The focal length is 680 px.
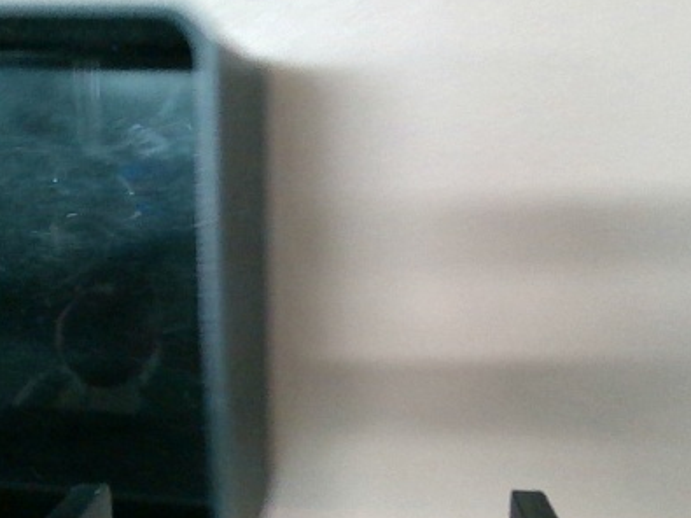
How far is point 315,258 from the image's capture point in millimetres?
312

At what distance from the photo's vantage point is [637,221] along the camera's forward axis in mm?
288

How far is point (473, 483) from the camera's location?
0.325 m

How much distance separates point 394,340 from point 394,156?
0.085 m

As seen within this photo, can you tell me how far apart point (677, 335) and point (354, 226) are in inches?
5.99

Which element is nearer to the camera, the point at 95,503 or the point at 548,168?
the point at 95,503

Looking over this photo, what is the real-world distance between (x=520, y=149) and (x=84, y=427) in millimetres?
250

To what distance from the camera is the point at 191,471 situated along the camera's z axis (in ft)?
1.114

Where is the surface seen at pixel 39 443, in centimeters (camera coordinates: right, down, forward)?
(-15.6, 9.4, 34.7)

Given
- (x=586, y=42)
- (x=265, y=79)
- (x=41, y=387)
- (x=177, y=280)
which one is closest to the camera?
(x=586, y=42)

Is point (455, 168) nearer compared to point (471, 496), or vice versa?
point (455, 168)

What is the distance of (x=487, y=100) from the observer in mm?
286

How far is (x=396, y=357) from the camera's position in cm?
31.7

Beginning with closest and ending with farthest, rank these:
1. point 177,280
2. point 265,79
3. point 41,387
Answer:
point 265,79, point 177,280, point 41,387

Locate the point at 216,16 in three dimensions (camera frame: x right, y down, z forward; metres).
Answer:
(-0.056, -0.105, 0.294)

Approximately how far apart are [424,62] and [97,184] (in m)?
0.158

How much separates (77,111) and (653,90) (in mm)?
250

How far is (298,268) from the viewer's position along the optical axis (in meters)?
0.315

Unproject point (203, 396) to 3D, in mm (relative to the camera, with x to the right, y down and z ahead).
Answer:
(-69, 67, 330)

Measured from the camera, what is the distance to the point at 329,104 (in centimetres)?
29.6

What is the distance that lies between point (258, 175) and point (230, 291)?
0.069 meters

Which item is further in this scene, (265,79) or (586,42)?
(265,79)

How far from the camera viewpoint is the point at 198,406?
0.332 metres
